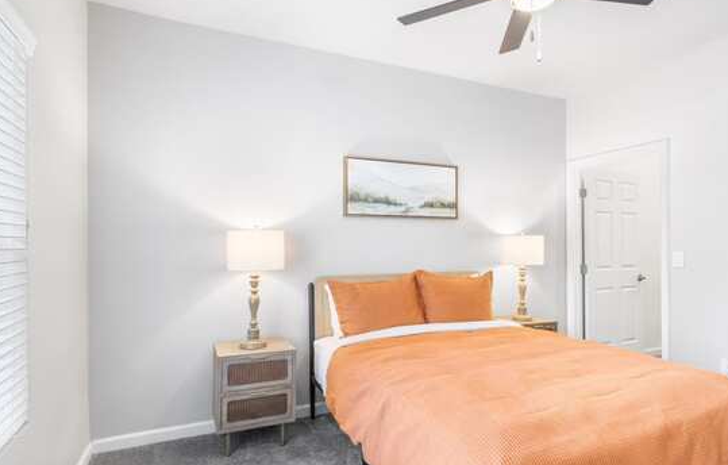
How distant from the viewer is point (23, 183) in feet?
5.84

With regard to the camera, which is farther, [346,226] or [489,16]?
[346,226]

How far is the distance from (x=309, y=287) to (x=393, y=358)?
1.13m

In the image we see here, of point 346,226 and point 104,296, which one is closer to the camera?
point 104,296

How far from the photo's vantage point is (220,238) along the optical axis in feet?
9.95

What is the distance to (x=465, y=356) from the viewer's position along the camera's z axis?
2.25 metres

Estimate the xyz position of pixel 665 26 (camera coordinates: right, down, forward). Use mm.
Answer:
(2048, -1399, 2842)

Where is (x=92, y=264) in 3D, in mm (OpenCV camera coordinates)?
(-1660, 197, 2755)

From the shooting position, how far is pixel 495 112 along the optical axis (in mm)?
3984

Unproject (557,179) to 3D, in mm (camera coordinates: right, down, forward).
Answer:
(1942, -534, 4237)

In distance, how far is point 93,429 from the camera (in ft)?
8.94

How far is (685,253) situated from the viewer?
320 cm

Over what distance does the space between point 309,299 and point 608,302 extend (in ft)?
9.86

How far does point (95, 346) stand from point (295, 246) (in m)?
1.37

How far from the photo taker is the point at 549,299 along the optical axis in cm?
415

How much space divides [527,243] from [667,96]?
1.61m

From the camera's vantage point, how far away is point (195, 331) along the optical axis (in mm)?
2958

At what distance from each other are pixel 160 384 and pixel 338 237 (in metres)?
1.55

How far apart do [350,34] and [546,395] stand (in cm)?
262

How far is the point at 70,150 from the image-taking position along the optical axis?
243 cm
